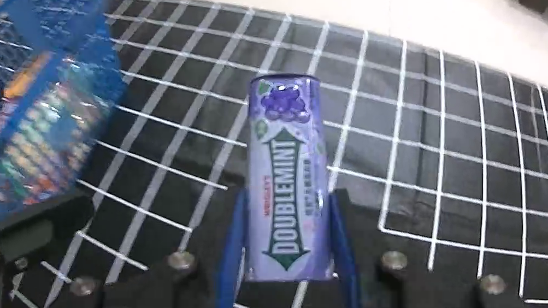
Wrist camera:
Operator: Any idea how wide the purple Doublemint pack is in cm? Say it as you would aloud.
Robot: three centimetres
Operator: From this vantage point, how far off is the purple Doublemint pack in cm? Say it as you would aloud.
Robot: eleven centimetres
